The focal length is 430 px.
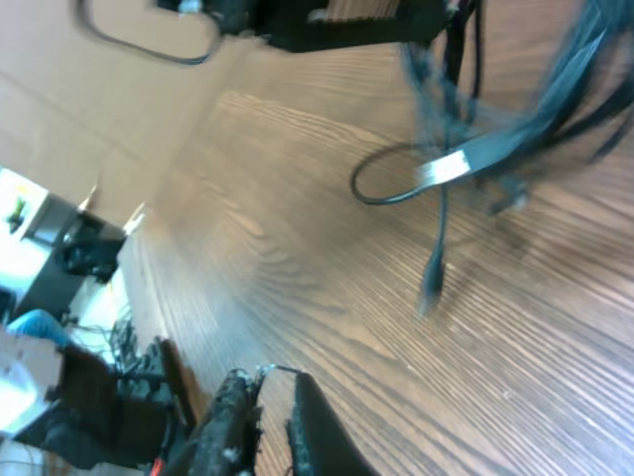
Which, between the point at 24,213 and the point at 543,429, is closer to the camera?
the point at 543,429

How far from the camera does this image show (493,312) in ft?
0.96

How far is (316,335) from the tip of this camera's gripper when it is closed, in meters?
0.30

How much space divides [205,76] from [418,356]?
0.77 meters

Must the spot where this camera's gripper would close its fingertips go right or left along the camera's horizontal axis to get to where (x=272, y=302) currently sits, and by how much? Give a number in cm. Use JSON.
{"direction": "left", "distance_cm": 3.9}

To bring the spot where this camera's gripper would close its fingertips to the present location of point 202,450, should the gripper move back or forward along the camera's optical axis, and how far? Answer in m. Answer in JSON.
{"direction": "back", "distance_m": 0.034}

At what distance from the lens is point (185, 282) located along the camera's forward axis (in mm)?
610

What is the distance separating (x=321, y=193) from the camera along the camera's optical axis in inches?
18.91

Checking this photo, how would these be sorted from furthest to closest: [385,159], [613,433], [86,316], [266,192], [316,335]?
[86,316] → [266,192] → [385,159] → [316,335] → [613,433]

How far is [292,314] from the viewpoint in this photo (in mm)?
425

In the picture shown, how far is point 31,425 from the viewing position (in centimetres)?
34.2

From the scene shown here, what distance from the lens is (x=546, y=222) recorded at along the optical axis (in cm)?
29.8

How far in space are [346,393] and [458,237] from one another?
149mm

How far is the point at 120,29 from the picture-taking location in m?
0.76

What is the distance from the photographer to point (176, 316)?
1.918 ft

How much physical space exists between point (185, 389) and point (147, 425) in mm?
79

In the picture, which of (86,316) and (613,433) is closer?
(613,433)

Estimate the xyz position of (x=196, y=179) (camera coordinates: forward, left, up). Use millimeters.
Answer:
(757, 219, 106)

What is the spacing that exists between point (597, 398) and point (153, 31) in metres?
0.86

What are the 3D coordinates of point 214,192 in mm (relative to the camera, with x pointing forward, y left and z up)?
(679, 166, 73)

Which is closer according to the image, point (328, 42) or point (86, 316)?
point (328, 42)

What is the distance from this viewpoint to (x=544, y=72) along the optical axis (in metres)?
0.35

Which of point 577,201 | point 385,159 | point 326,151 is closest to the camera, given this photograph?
point 577,201

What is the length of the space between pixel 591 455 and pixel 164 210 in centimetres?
73.7

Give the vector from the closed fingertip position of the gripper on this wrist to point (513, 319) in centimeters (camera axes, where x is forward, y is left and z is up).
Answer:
(18.9, -13.3, -1.7)

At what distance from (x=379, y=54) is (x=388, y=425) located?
41.8 centimetres

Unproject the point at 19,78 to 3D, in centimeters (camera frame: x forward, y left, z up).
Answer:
(71.8, 53.4, 28.6)
